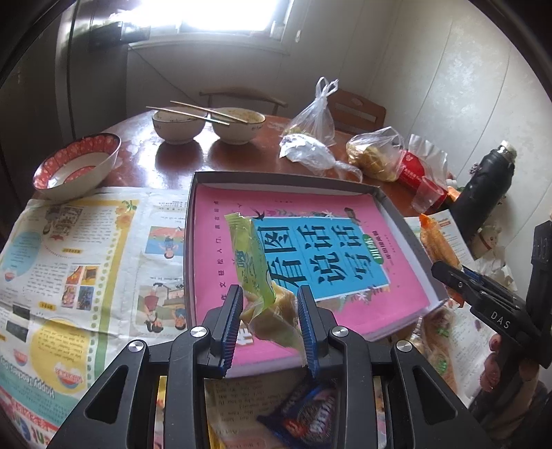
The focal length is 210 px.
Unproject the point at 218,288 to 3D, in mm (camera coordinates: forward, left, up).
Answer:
(185, 48, -47)

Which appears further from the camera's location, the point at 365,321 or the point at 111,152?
the point at 111,152

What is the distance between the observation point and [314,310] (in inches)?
3.59

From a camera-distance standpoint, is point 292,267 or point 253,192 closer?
point 292,267

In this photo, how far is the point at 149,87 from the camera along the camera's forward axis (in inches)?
32.54

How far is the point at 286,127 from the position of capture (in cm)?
46.5

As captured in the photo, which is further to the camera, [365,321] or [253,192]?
[253,192]

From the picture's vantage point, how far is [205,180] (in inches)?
10.10

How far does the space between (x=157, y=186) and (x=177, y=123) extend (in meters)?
0.136

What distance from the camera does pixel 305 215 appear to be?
11.05 inches

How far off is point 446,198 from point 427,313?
46.6 cm

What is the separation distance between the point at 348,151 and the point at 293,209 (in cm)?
30.4

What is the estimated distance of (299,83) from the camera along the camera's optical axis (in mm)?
1040

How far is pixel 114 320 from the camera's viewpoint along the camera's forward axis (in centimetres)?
14.3

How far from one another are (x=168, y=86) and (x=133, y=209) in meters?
1.101

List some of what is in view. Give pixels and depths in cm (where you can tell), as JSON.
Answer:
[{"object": "blue wrapper", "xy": [307, 414], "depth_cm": 11.5}, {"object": "red-rimmed bowl", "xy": [76, 166]}, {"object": "pink-and-blue booklet", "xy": [311, 249], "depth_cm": 24.2}, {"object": "green snack packet", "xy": [255, 273], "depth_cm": 11.2}, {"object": "shallow grey tray", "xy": [404, 234], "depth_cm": 28.8}, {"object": "black flask", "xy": [486, 187]}]

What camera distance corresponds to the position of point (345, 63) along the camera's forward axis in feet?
3.114

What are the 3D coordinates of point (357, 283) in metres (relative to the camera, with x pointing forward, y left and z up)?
(0.225, -0.097, -0.053)
